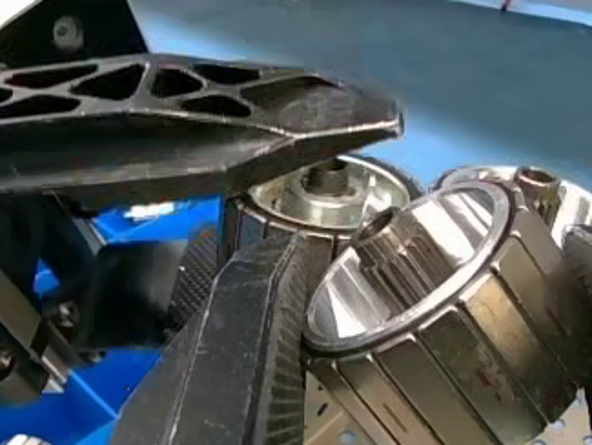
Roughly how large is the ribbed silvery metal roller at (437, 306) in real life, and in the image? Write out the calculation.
Real span ≈ 3.6 cm
Edges: (368, 222), (540, 431)
Apparent span = √((540 − 368)² + (431 − 222)²) = 271 px
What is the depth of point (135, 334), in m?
0.155
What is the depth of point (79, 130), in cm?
11.2
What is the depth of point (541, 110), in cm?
51.6
